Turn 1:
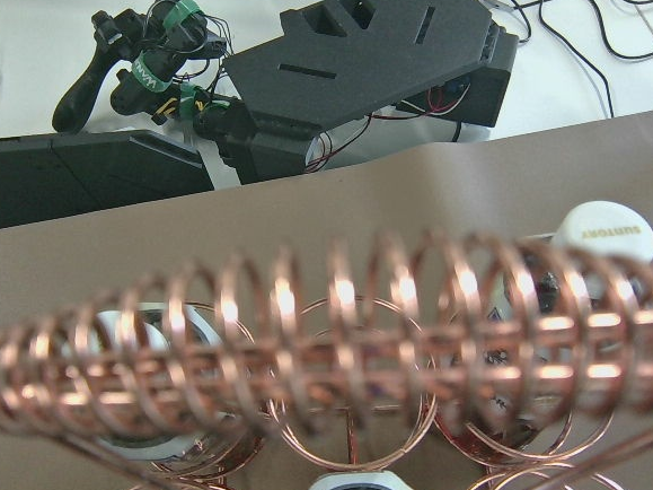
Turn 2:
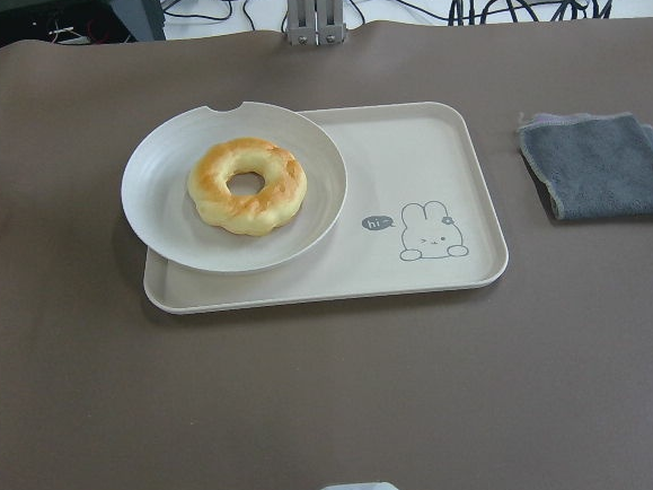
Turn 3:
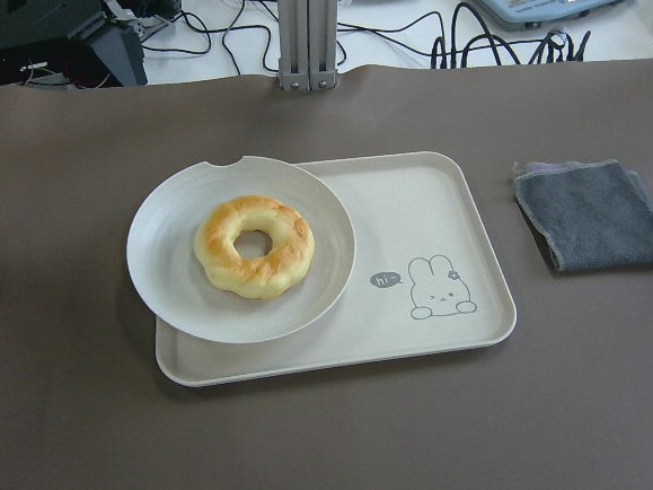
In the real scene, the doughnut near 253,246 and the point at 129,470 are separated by 20.9 centimetres, point to point.
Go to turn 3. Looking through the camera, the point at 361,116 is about 60.8 centimetres away.
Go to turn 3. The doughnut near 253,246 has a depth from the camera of 48.7 centimetres.
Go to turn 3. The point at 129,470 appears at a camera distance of 38.5 centimetres.
